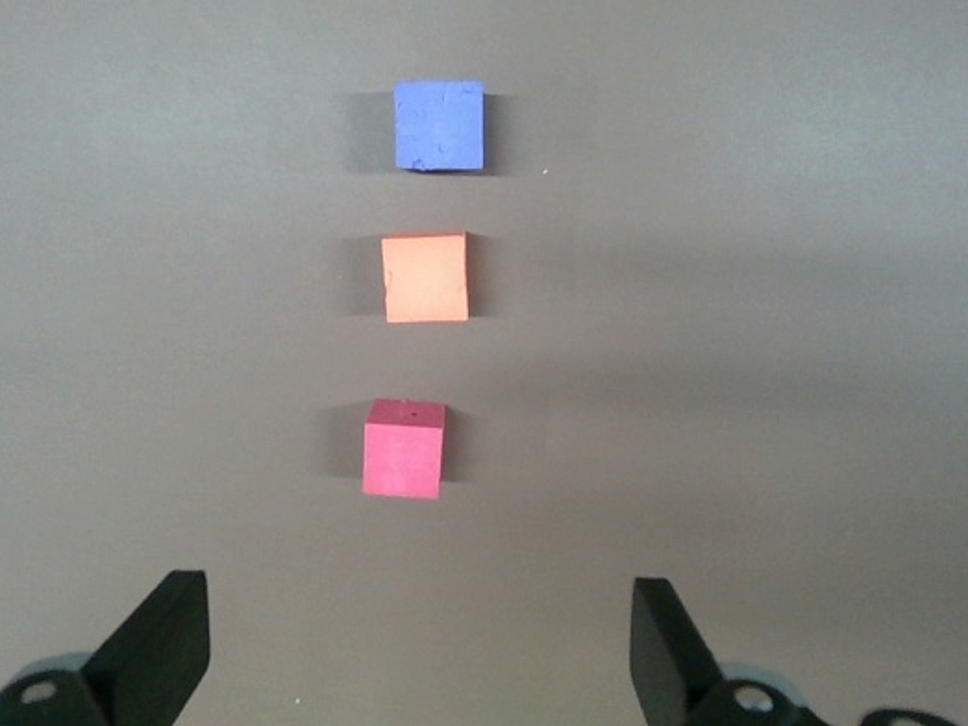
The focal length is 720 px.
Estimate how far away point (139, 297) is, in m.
0.584
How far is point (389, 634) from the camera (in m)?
0.654
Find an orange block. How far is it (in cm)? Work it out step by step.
Pixel: (421, 263)
Opposite edges: (423, 235), (426, 320)
Size in the image = √((426 - 423)² + (320 - 235)²) = 85 px
Actual size ≈ 6.2 cm
Distance from the camera = focal length · actual size / size in the image = 720 · 6.2 / 85 = 52.5 cm
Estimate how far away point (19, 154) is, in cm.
55.8
